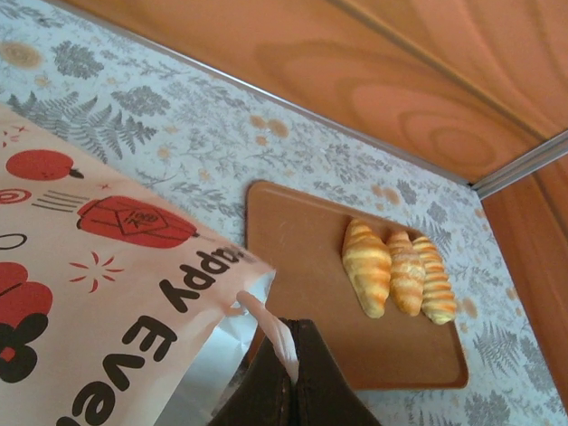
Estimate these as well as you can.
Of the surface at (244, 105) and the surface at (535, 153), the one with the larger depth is the surface at (535, 153).
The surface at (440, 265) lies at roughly 59 centimeters from the camera.
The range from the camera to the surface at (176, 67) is 54 centimeters.
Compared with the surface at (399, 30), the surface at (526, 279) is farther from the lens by 22 centimeters.
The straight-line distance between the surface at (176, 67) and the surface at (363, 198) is 38 centimeters.
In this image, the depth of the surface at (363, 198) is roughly 63 centimeters.
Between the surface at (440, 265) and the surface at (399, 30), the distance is 40 centimeters.
